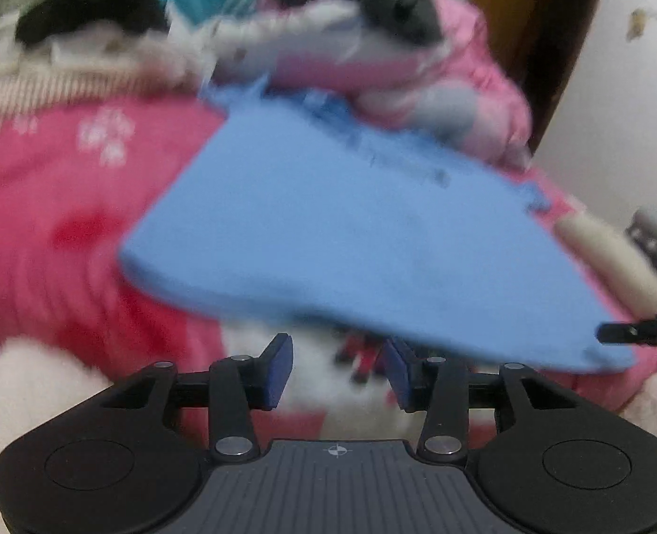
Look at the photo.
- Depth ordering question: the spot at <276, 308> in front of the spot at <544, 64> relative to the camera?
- Yes
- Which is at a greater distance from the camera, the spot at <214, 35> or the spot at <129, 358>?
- The spot at <214, 35>
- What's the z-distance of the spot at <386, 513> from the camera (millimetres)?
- 44 millimetres
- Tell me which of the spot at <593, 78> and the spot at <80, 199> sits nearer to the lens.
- The spot at <80, 199>
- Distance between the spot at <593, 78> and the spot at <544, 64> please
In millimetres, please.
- 591 millimetres
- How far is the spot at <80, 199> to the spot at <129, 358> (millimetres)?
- 131 millimetres
